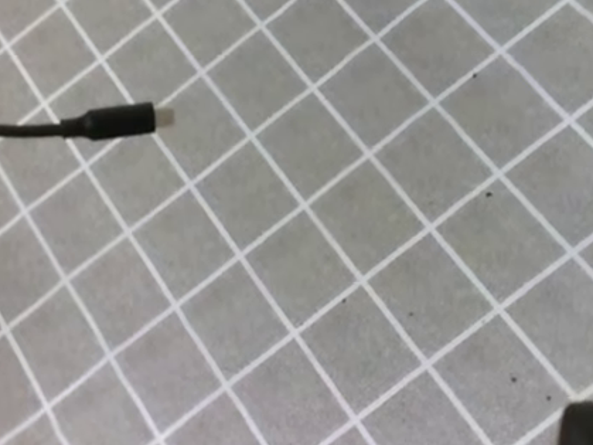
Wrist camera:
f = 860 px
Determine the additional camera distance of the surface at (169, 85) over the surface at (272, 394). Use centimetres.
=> 6.4
